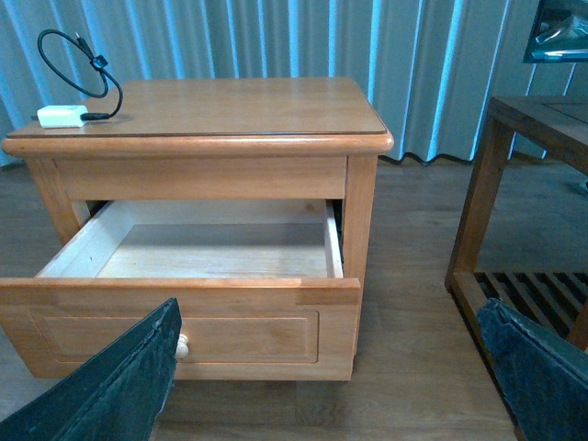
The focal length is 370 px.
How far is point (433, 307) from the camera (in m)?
0.850
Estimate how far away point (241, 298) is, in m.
0.350
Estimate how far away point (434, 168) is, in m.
1.503
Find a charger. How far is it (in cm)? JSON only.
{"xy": [61, 116], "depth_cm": 45.9}
